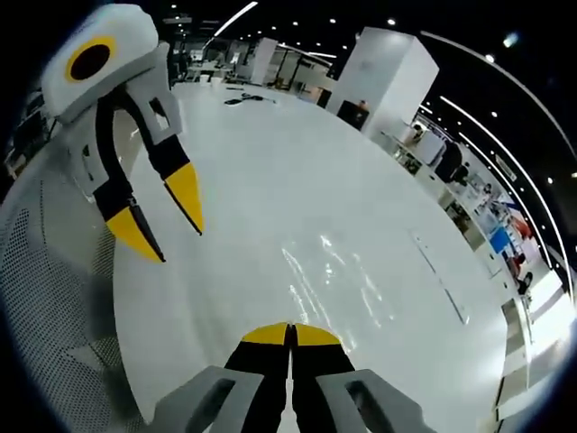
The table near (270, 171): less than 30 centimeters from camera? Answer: No
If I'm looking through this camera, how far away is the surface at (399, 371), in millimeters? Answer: 175 millimeters
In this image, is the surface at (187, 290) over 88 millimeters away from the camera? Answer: Yes
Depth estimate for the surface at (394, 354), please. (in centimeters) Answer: 19.2 centimeters
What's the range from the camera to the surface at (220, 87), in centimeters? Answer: 90.7 centimeters
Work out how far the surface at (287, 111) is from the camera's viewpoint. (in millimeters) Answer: 797 millimeters
